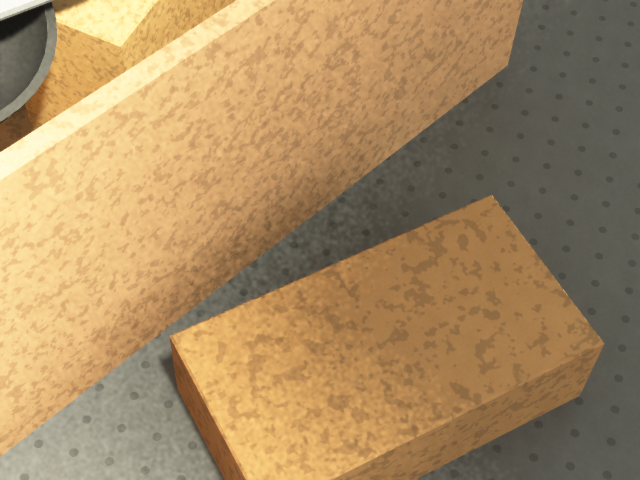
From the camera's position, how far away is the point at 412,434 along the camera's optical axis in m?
0.341

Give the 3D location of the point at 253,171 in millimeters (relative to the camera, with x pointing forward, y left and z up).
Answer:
(374, 21, 22)

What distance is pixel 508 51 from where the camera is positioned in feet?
1.521

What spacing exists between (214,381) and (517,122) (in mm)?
175

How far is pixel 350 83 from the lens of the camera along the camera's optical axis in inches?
15.11

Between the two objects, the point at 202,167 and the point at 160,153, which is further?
the point at 202,167

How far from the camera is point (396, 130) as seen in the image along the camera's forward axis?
0.434 m

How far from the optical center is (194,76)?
316 millimetres

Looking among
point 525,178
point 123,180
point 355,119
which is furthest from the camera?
point 525,178

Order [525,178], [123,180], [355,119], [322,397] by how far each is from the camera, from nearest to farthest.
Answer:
[123,180] < [322,397] < [355,119] < [525,178]

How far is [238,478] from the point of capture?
0.343 metres

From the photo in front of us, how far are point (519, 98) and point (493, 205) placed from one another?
90mm

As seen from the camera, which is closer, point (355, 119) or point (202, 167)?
point (202, 167)

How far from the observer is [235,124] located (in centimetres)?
34.8

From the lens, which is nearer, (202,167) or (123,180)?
(123,180)

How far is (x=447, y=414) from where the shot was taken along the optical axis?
1.130 feet

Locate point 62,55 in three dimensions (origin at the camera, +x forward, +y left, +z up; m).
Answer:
(0.396, 0.087, 0.062)

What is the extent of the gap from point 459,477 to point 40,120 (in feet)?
0.656

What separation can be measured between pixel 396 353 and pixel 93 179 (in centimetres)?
10.6

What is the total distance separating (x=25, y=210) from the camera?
0.299 meters

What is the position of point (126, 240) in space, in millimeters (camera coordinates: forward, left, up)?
(344, 57, 0)

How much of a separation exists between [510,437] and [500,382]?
0.038 m

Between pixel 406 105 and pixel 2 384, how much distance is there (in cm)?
17.4
